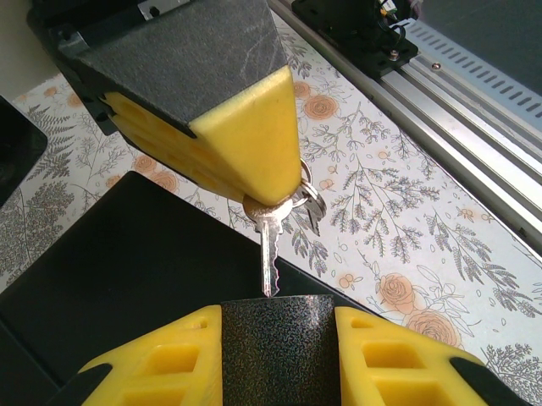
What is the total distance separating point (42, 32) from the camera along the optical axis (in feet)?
0.293

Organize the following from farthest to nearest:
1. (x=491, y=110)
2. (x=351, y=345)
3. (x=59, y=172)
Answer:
(x=59, y=172) → (x=491, y=110) → (x=351, y=345)

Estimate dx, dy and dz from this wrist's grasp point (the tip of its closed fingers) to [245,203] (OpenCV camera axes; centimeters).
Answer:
(-1.1, -3.4, 1.6)

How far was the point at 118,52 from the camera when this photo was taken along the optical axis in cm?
8.5

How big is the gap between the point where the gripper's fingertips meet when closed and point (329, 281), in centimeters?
19.6

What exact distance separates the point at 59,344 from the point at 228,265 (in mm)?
60

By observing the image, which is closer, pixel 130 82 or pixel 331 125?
pixel 130 82

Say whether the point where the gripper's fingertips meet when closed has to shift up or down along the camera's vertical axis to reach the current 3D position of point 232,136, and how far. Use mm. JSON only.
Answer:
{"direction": "up", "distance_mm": 53}

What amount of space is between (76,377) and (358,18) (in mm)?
456

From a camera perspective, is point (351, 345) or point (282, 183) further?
point (282, 183)

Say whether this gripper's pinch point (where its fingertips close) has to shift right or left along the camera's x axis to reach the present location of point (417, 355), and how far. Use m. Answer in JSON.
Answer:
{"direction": "right", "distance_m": 0.027}

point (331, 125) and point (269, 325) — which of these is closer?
point (269, 325)

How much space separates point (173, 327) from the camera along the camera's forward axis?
7.9cm

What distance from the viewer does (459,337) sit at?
24.6 centimetres

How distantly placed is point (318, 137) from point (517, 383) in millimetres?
268

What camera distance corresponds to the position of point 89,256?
121mm

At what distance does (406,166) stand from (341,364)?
298mm

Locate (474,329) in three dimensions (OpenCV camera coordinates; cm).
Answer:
(15.3, 9.6, 24.8)

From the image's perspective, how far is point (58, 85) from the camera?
47.6cm

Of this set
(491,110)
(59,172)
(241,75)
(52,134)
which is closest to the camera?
(241,75)

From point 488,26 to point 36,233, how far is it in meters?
0.587

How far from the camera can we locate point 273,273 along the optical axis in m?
0.100

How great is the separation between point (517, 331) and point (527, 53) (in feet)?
1.069

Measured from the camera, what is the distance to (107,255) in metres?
0.121

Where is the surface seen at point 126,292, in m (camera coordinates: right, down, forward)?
(-0.050, 0.030, 0.112)

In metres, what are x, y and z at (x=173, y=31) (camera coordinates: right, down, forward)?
(-0.027, -0.047, 0.089)

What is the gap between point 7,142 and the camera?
10.8 cm
